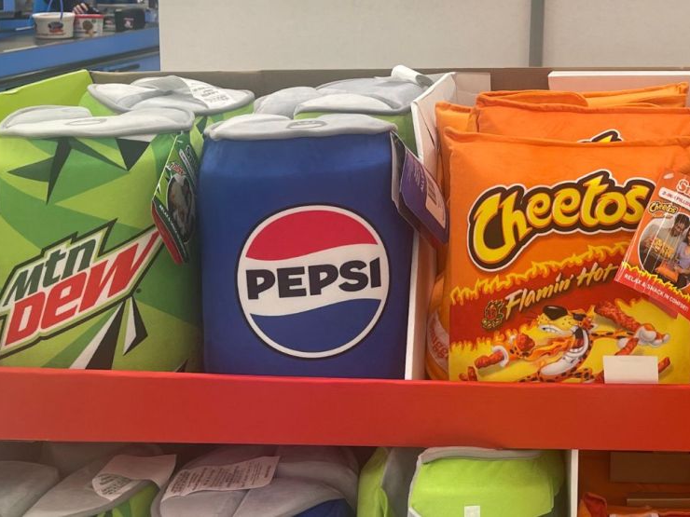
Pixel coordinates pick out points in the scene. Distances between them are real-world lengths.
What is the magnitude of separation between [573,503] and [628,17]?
70.9 inches

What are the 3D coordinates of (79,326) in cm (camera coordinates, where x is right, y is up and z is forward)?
(-40, -10, 135)

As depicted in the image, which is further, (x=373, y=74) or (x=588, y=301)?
(x=373, y=74)

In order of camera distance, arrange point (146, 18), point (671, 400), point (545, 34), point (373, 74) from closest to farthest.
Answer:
1. point (671, 400)
2. point (373, 74)
3. point (545, 34)
4. point (146, 18)

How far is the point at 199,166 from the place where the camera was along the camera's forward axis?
56.2 inches

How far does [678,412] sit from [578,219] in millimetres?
304

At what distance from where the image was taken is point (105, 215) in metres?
1.34

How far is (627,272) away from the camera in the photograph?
4.06ft

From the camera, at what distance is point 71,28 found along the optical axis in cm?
585

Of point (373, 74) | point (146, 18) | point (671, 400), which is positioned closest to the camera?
point (671, 400)

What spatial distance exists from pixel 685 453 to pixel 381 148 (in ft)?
2.45

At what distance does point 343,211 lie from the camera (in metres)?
1.30

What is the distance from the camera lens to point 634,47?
2.65 metres

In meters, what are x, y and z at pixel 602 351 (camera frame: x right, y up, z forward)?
(0.37, -0.13, 1.27)

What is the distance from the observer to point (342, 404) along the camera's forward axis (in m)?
1.26

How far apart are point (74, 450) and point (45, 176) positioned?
50cm

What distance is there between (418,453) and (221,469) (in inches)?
12.7

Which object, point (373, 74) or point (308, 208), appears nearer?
point (308, 208)

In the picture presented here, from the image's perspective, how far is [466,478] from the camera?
4.10 ft

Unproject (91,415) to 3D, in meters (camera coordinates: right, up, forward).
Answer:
(-0.36, -0.23, 1.30)

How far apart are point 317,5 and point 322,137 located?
1701mm

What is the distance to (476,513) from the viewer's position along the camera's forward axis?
1.23m
